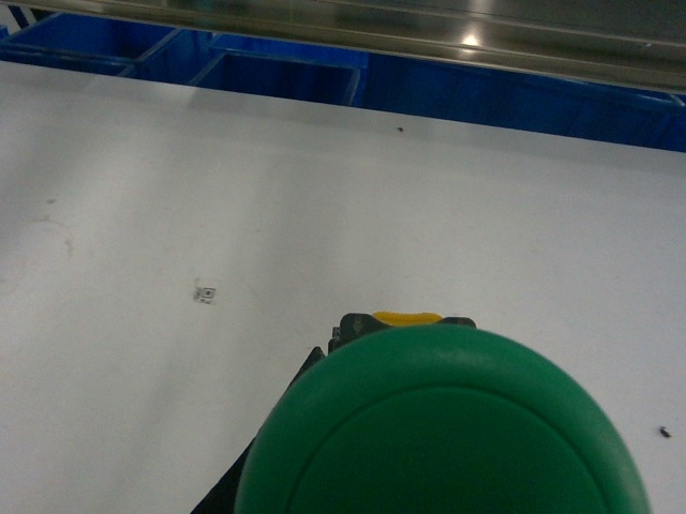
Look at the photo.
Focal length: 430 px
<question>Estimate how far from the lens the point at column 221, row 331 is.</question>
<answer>Maybe 27.2 cm.</answer>
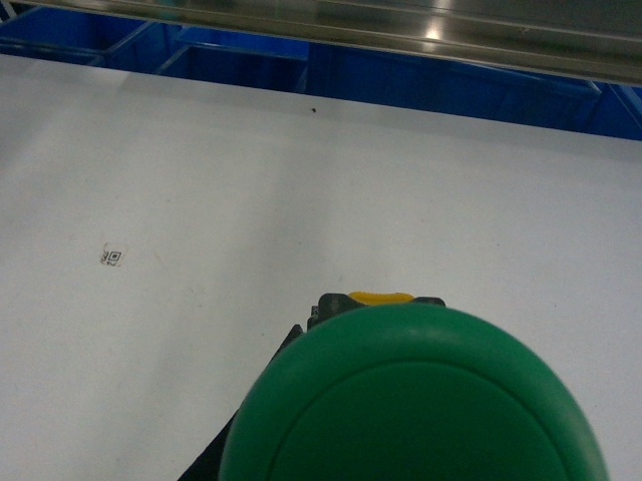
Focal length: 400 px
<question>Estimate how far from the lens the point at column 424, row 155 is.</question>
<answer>Maybe 38.7 cm.</answer>
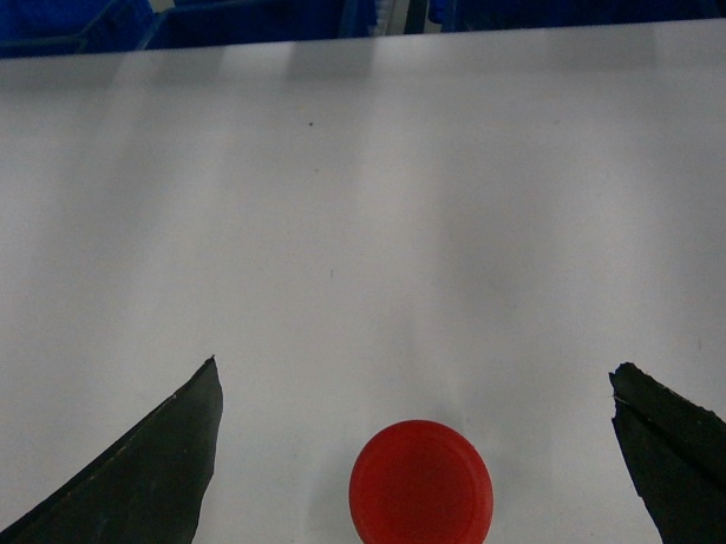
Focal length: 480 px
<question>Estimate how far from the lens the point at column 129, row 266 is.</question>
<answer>Maybe 26.2 cm.</answer>
